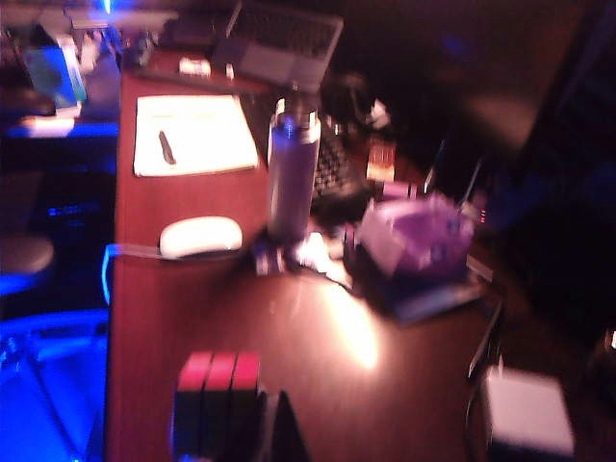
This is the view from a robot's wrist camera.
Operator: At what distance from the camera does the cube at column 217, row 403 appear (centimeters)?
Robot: 30.9 centimeters
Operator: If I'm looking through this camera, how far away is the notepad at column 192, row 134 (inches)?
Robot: 34.6 inches
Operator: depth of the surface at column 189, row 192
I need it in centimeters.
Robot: 73.4 centimeters
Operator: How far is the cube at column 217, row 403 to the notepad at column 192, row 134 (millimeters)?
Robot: 673 millimeters
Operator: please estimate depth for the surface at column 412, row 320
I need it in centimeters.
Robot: 56.8 centimeters
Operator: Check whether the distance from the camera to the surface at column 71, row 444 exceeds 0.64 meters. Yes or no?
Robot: yes
